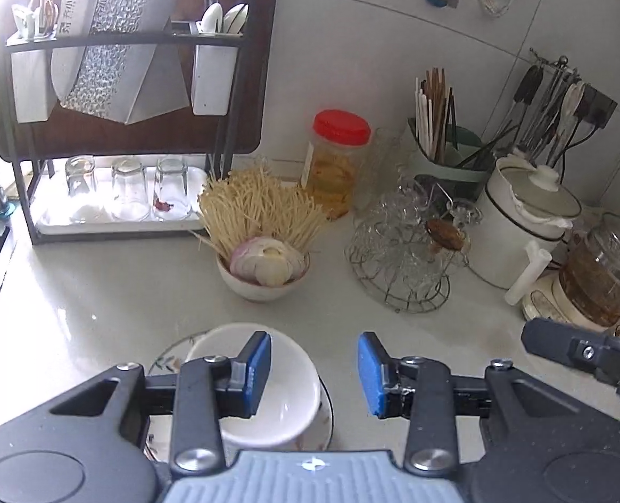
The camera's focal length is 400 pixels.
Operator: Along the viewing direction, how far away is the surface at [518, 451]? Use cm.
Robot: 5.7
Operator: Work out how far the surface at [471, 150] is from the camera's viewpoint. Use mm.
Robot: 708
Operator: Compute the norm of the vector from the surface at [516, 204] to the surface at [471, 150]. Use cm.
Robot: 18.1
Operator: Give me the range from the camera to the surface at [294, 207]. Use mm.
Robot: 517
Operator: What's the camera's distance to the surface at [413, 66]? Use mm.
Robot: 628
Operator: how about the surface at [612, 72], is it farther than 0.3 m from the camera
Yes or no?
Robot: Yes.
